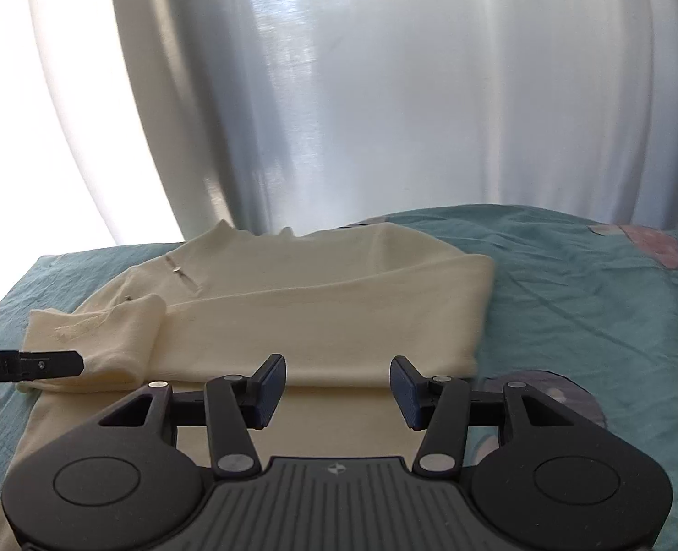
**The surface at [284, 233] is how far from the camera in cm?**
about 41.4 centimetres

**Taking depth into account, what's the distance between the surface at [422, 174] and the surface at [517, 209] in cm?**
about 13.8 centimetres

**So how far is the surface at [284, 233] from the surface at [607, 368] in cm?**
about 36.6 centimetres

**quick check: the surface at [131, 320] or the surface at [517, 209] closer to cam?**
the surface at [131, 320]

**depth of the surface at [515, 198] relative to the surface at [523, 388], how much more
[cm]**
about 35.8 centimetres

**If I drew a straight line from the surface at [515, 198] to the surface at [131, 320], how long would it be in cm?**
about 49.6 centimetres

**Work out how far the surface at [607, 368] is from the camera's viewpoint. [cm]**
about 18.2 centimetres

